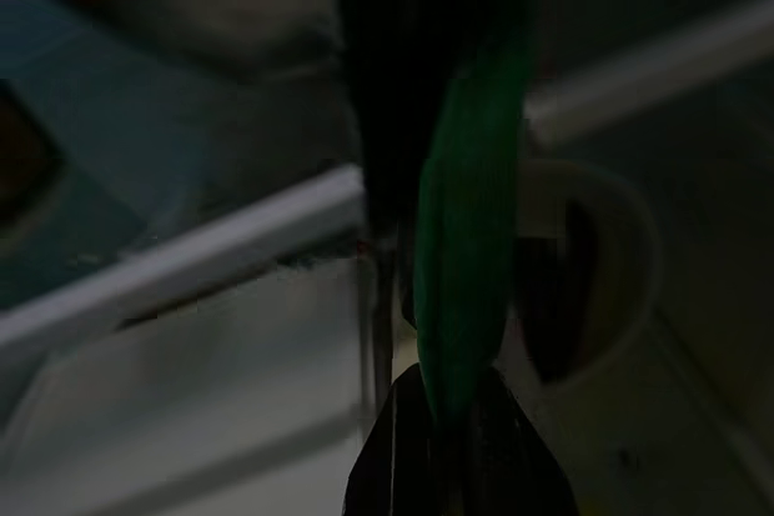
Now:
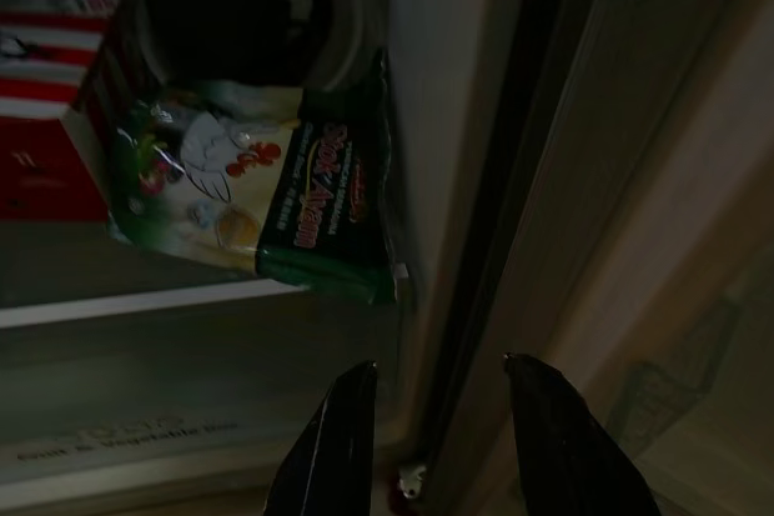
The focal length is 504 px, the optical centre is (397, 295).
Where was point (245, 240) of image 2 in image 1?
out of view
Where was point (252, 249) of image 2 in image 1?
out of view
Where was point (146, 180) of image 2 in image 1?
out of view
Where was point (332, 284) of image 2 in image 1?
out of view
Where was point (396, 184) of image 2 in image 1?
out of view
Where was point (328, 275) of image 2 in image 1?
out of view
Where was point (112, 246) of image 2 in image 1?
out of view
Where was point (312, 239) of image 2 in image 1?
out of view
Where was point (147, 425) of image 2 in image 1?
out of view
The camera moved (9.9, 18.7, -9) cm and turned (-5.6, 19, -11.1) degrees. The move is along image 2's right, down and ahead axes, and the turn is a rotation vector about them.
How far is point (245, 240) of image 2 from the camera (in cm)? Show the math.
In image 1: out of view, so can't triangulate
Depth by eye ≈ 30.3 cm
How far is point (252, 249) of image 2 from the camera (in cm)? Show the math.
In image 1: out of view, so can't triangulate
Depth by eye ≈ 30.3 cm
